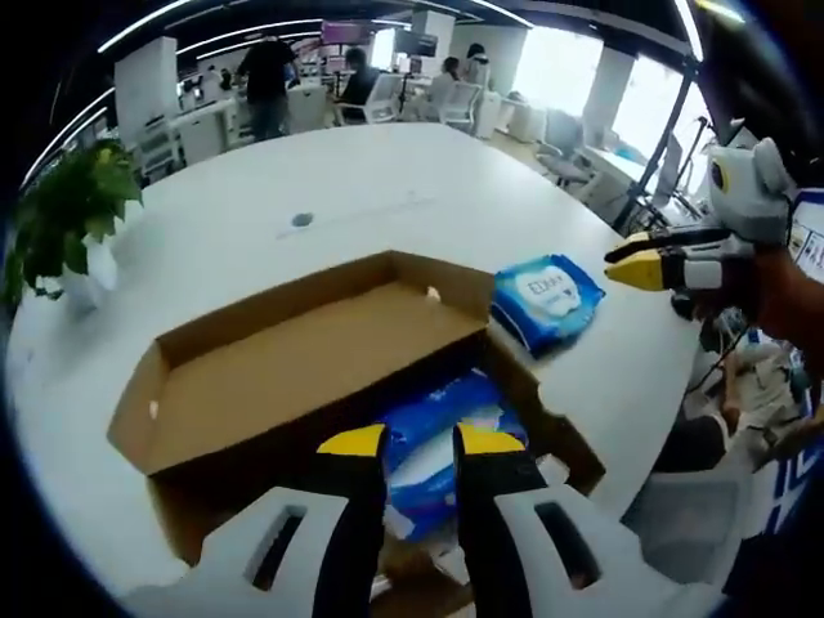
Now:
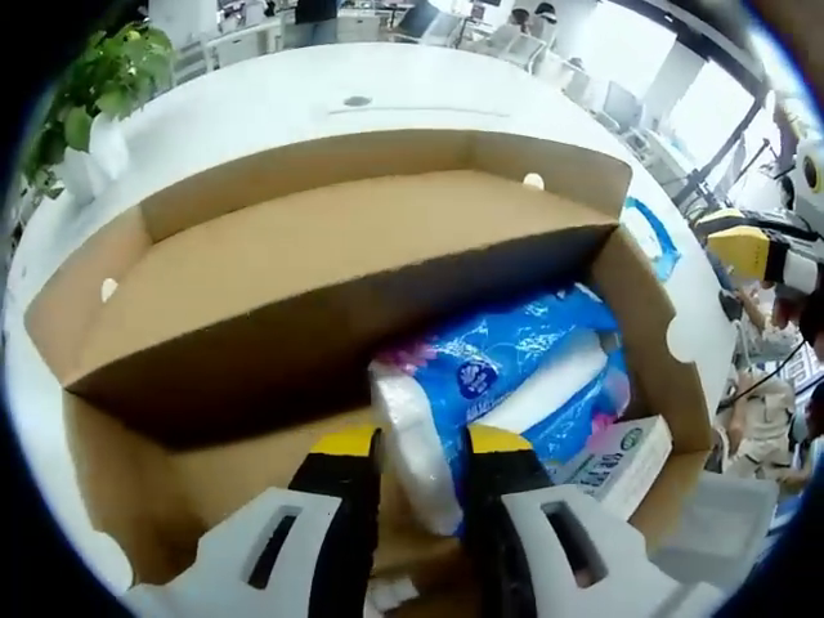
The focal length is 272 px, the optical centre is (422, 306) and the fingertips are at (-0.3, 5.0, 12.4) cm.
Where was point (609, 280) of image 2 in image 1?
[491, 364]
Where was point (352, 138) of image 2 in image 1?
[297, 283]
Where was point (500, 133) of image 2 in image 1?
[409, 254]
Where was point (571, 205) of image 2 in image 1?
[457, 316]
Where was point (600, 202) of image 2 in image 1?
[475, 312]
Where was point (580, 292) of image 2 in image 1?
[474, 375]
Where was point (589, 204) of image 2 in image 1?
[468, 313]
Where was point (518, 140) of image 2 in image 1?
[420, 262]
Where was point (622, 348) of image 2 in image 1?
[514, 408]
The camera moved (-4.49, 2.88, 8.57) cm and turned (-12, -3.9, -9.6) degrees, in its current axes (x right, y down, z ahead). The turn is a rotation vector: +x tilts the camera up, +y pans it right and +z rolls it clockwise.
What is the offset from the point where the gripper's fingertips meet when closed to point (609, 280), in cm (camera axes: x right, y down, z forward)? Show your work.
Match in image 1: (491, 364)
Lens distortion: too large to triangulate
Depth ≈ 13.2 cm
Right of the camera ≈ 11.0 cm
Down from the camera ≈ -1.6 cm
Offset = (right, down, depth) − fingertips = (11.0, -1.6, 13.2) − (-0.3, 5.0, 12.4) = (11.3, -6.6, 0.8) cm
Would closing now pinch that exact spot? no
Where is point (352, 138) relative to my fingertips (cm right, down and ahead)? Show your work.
Match in image 1: (297, 283)
Lens distortion: too large to triangulate
Depth ≈ 17.2 cm
Right of the camera ≈ -5.3 cm
Down from the camera ≈ -12.7 cm
Offset = (right, down, depth) − fingertips = (-5.3, -12.7, 17.2) − (-0.3, 5.0, 12.4) = (-5.0, -17.7, 4.8) cm
Would closing now pinch that exact spot? no
